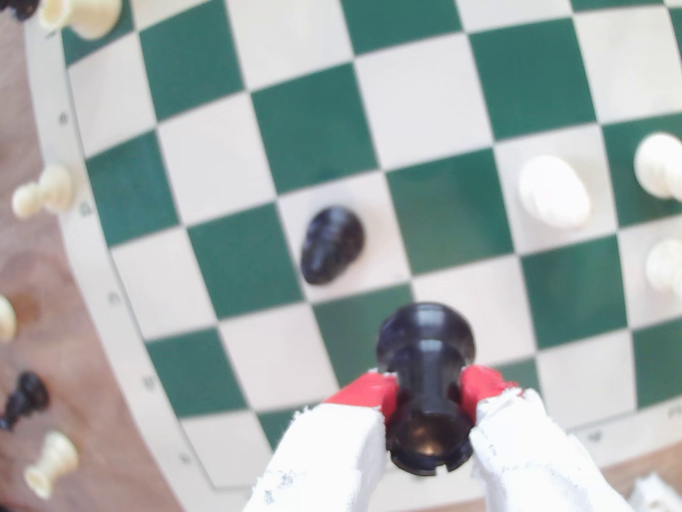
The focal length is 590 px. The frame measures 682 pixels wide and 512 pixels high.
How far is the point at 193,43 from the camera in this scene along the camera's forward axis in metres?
0.19

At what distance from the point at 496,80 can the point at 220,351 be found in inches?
5.57

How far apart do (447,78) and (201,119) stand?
3.39 inches

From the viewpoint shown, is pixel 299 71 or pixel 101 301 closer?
pixel 299 71

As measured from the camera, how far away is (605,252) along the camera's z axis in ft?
0.62

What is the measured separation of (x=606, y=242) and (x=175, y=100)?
16.1cm

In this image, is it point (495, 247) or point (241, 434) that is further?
point (241, 434)

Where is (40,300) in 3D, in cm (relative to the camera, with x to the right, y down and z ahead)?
(-14.0, 1.9, 23.0)

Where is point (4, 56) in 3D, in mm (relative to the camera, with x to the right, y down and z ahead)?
(-158, -91, 200)

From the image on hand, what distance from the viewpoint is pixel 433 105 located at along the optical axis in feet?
0.60

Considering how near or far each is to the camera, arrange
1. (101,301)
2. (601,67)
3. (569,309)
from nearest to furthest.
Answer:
(601,67)
(569,309)
(101,301)

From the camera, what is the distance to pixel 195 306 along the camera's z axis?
0.711ft

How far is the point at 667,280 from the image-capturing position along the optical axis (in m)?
0.18

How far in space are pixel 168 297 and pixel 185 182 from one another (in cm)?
4.6

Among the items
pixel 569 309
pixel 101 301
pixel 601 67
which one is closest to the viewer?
pixel 601 67

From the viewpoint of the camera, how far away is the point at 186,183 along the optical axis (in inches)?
8.00

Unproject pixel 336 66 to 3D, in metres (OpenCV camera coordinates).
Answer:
(-0.003, -0.063, 0.185)

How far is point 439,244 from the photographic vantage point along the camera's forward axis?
19.7 cm

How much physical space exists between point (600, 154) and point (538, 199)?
0.04m

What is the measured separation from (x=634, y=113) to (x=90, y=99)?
0.660 feet

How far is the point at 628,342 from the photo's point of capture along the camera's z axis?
0.20 meters

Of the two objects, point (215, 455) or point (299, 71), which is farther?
point (215, 455)

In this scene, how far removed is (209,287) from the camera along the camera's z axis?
214mm
